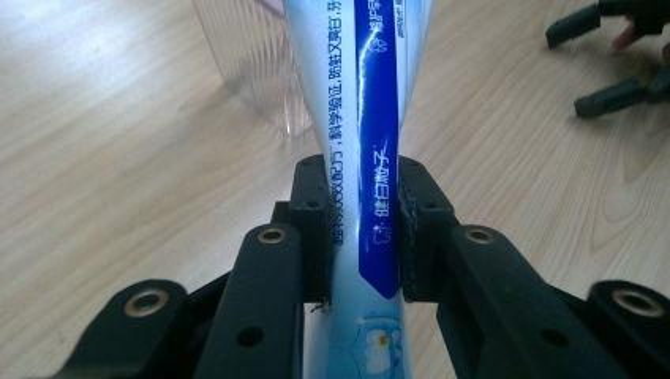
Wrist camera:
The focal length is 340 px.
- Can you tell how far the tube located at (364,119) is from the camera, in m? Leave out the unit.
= 0.089
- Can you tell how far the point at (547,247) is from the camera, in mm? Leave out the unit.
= 232
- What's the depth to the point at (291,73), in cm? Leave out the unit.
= 19.3
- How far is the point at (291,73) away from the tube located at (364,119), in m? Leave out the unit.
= 0.119
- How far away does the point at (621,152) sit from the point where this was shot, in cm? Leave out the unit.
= 27.2
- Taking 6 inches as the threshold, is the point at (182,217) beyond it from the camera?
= yes
